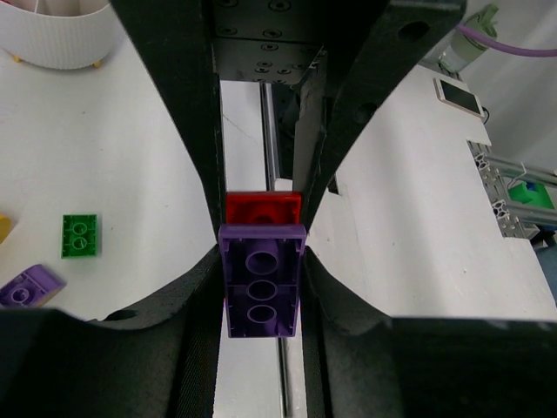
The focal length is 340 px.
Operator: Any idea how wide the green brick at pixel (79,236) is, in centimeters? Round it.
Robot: It measures about 4 cm.
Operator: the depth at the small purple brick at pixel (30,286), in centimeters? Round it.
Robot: Close to 32 cm.
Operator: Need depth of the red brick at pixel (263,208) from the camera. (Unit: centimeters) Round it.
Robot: Close to 14 cm.
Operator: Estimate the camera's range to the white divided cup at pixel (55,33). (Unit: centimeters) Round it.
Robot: Around 38 cm.
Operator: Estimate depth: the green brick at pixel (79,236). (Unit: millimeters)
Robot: It's roughly 351 mm from the lens.
